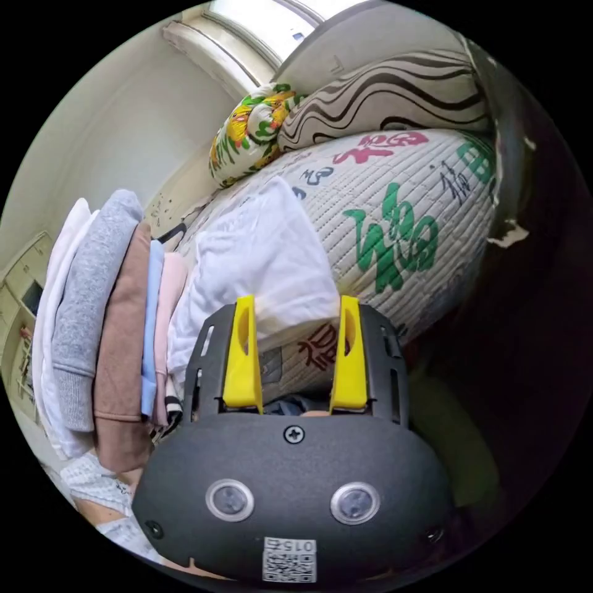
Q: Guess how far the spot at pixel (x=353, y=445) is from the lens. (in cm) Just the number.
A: 4.0
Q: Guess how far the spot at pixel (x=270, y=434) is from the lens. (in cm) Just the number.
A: 4.4
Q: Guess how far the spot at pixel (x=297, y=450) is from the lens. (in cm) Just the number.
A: 4.0
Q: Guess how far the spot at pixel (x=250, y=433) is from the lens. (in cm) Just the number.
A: 4.4
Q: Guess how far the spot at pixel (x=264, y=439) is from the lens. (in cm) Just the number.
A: 4.2
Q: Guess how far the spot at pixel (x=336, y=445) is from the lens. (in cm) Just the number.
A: 4.0
